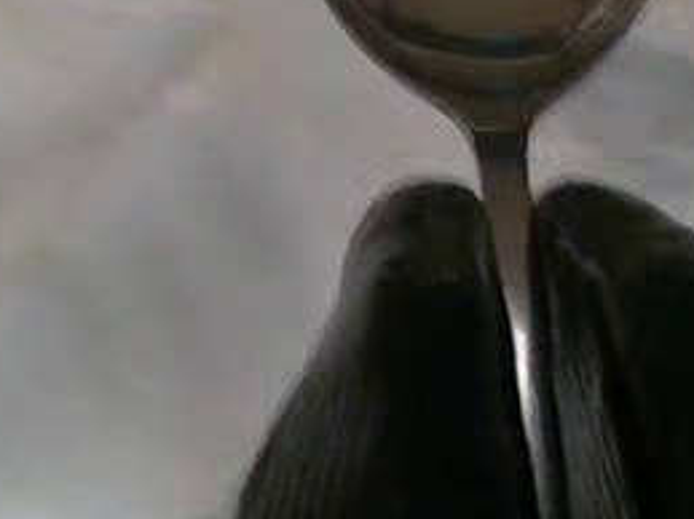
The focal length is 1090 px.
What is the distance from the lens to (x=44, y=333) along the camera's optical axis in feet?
2.188

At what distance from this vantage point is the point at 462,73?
11.1 centimetres

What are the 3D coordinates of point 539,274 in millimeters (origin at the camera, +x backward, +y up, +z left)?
(-84, -1, -15)

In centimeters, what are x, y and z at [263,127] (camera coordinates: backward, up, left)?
(-67.7, 8.4, 5.2)

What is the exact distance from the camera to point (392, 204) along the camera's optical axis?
0.085 m

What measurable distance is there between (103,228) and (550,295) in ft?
2.024

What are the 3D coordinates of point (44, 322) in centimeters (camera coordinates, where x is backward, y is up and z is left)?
(-66.8, -3.7, 18.5)

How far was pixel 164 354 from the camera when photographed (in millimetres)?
662

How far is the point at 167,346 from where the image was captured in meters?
0.663

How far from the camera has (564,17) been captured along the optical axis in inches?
4.30

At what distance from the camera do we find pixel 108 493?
0.652 m

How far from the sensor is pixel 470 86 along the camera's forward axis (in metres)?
0.111

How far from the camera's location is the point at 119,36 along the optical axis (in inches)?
27.11

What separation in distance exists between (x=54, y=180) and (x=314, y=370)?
636 millimetres
